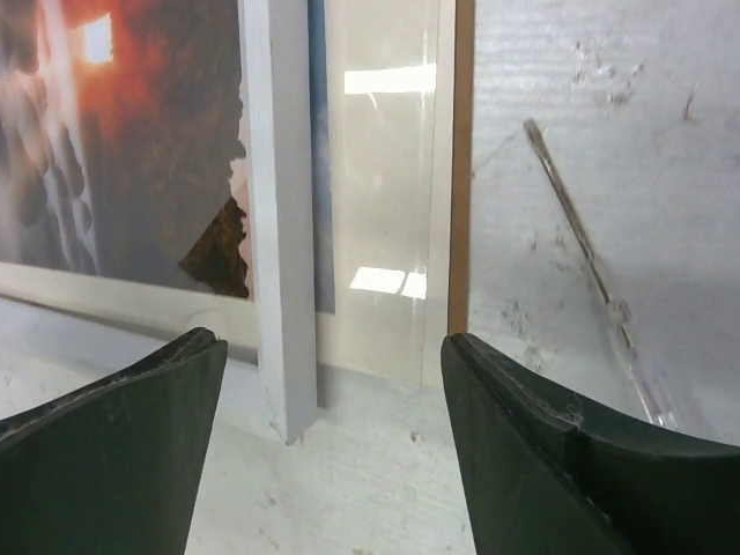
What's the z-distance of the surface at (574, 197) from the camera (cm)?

The distance from the camera to the surface at (574, 197) is 17.1cm.

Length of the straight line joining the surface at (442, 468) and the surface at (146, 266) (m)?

The distance from the surface at (442, 468) to the surface at (146, 266) is 0.183m.

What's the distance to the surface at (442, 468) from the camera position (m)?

Looking through the camera, the surface at (442, 468) is about 0.220m away.

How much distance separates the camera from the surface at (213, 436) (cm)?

From where the picture was taken, the surface at (213, 436) is about 28.0cm away.

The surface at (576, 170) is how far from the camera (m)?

The surface at (576, 170) appears at a camera distance of 0.168m.

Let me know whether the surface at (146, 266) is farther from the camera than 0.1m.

Yes.

